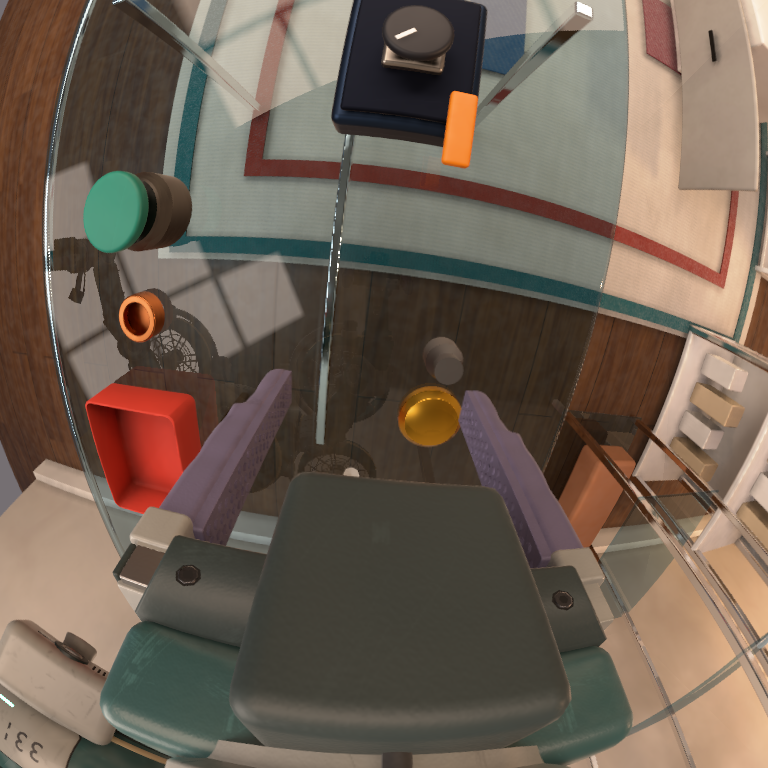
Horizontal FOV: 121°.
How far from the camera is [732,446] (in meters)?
1.029

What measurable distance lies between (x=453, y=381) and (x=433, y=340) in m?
0.050

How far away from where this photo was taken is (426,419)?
0.362 m

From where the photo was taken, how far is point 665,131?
765 mm

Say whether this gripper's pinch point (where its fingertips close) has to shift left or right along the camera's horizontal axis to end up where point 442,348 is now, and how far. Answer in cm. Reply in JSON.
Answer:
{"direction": "right", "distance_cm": 5.6}

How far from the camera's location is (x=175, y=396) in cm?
35.4

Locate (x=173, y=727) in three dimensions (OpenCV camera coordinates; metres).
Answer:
(-0.027, 0.044, 0.025)

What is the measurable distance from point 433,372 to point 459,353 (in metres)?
0.030

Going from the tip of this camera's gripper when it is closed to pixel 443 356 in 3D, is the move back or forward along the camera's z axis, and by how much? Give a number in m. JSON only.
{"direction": "forward", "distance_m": 0.145}

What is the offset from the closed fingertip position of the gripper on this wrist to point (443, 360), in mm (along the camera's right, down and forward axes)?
(54, -26, 141)

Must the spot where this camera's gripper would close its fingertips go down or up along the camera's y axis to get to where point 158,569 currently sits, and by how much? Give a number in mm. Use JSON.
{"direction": "down", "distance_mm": 27}

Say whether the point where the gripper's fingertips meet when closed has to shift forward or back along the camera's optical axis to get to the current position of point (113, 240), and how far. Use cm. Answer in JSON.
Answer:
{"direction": "forward", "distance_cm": 5.2}

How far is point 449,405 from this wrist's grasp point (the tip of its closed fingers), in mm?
204

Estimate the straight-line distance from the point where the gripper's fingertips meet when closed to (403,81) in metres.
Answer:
0.241

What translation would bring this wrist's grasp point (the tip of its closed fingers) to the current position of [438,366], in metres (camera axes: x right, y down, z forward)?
(0.050, -0.021, 0.144)

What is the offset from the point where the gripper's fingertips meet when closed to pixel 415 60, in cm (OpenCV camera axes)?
(2.5, -23.5, 1.5)

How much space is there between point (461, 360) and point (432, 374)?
30 mm

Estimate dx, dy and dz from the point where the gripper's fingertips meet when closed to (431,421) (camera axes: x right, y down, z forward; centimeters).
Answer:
(5.1, 3.2, 19.4)

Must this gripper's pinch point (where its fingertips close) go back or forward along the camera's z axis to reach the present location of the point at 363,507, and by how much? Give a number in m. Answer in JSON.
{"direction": "back", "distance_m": 0.125}

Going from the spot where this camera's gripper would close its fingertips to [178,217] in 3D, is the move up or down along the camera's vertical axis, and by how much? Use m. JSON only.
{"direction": "up", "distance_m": 0.158}
